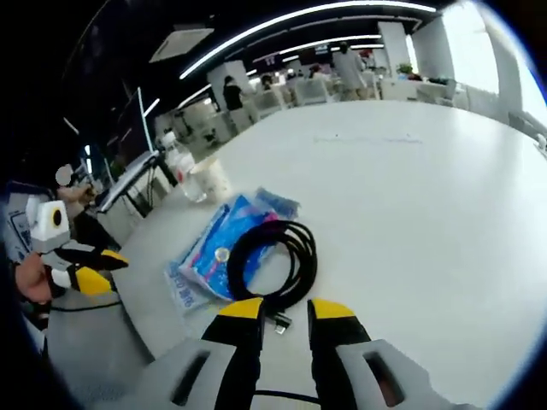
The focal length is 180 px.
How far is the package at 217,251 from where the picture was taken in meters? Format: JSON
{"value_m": 0.21}

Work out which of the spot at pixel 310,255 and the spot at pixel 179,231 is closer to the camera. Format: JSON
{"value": "spot at pixel 310,255"}

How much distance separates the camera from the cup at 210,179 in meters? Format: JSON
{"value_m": 0.33}

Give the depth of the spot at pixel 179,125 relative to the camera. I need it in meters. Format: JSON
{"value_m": 3.82}

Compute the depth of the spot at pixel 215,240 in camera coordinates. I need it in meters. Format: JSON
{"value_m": 0.22}

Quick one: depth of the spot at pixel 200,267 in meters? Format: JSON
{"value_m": 0.19}

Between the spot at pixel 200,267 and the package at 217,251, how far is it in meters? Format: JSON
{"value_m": 0.03}

